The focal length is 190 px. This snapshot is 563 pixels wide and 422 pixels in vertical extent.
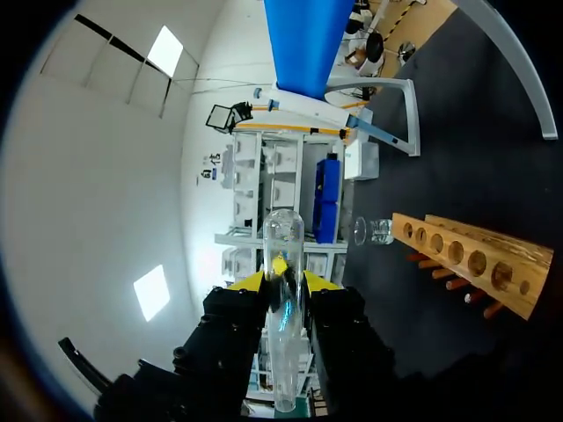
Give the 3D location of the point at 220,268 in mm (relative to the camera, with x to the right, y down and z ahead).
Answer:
(-978, 937, 2567)

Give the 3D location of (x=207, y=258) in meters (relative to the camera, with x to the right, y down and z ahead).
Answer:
(-1.181, 0.781, 2.556)

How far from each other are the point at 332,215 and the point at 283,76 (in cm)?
171.2

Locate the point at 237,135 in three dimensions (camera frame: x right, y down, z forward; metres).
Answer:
(-0.486, -0.723, 1.767)

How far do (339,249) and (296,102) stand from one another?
1871 millimetres

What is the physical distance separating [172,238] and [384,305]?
2.71 m

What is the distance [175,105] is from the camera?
6.423ft

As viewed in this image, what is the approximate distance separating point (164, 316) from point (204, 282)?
92.8 centimetres

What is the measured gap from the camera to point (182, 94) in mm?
2032

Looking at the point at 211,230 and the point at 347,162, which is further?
the point at 211,230

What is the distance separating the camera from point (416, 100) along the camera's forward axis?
25.0 centimetres

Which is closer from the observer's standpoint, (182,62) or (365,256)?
(365,256)

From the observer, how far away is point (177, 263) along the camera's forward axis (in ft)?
7.86

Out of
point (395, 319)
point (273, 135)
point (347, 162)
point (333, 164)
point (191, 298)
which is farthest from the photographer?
point (191, 298)

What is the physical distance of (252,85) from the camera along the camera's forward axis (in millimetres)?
2194

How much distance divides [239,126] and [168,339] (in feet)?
10.29

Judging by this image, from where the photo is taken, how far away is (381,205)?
44.3cm

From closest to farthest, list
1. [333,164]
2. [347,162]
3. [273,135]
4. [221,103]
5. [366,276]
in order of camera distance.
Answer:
1. [366,276]
2. [347,162]
3. [333,164]
4. [273,135]
5. [221,103]

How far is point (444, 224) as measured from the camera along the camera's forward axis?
0.638 ft

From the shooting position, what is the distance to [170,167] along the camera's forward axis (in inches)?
84.18

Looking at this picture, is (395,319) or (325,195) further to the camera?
(325,195)

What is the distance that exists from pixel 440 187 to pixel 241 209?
1.90 metres

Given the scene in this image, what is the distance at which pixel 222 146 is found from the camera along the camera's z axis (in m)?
2.33
